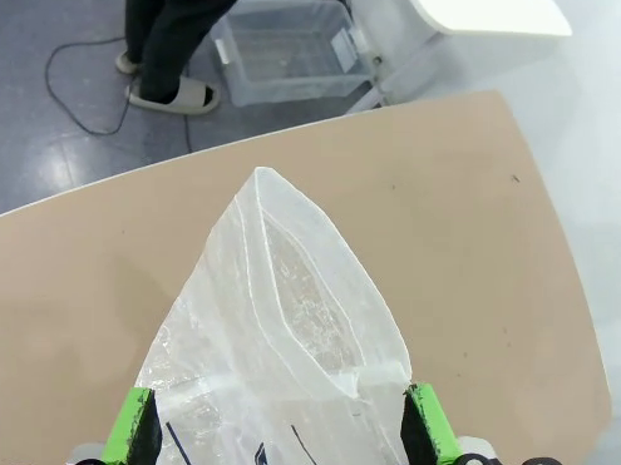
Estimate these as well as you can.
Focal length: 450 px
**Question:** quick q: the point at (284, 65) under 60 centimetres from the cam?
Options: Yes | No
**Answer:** No

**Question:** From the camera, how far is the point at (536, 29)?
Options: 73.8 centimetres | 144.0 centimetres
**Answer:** 73.8 centimetres

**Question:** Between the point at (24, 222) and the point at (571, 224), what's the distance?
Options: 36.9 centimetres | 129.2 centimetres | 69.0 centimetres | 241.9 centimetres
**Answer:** 129.2 centimetres

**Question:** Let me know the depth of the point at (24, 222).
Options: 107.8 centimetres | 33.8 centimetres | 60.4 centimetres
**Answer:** 33.8 centimetres

